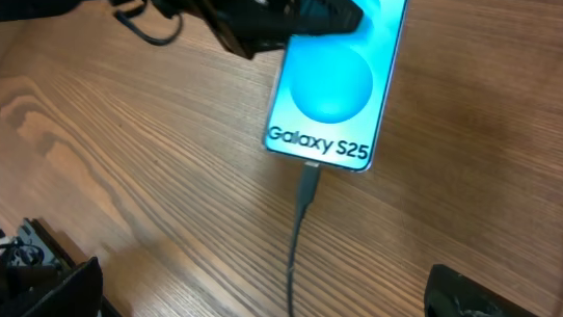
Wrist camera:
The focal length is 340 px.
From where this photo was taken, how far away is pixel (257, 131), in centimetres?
40 cm
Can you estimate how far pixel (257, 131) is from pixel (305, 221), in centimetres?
12 cm
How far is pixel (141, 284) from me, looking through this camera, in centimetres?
40 cm
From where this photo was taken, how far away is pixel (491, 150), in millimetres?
306 mm
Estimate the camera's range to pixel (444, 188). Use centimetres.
31 cm
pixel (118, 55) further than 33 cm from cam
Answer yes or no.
Yes
